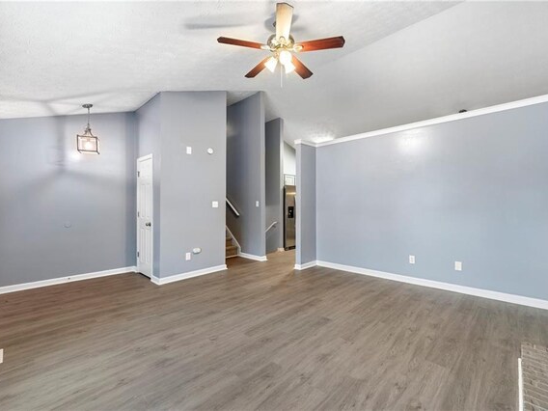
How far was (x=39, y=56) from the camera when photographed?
107 inches

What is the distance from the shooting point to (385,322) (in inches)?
110

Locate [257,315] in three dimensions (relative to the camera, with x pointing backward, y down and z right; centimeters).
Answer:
(-304, 125, -18)

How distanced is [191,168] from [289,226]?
12.0ft

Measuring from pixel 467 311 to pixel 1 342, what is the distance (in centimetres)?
480

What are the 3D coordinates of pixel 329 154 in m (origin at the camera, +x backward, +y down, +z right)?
(-5.12, -0.98, 1.08)

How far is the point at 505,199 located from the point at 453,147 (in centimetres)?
93

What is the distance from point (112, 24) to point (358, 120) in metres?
5.36

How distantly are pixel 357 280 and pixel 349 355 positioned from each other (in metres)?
2.22

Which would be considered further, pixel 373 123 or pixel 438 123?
pixel 373 123

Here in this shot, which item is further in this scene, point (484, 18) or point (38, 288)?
point (38, 288)

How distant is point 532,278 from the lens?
3072mm

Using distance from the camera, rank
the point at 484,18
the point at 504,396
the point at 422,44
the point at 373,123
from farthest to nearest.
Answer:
the point at 373,123, the point at 422,44, the point at 484,18, the point at 504,396

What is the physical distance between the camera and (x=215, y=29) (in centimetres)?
288

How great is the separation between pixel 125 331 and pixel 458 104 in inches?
260

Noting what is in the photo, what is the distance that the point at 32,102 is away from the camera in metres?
3.75

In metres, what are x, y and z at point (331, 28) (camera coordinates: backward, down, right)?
(-3.19, -2.13, 0.70)

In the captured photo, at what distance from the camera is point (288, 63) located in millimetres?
2932

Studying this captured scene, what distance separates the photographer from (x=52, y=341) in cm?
260

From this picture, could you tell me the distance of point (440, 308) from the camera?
311 centimetres

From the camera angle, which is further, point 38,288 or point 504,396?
point 38,288

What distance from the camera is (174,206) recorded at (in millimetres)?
4516

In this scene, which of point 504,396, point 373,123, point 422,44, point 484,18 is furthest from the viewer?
point 373,123
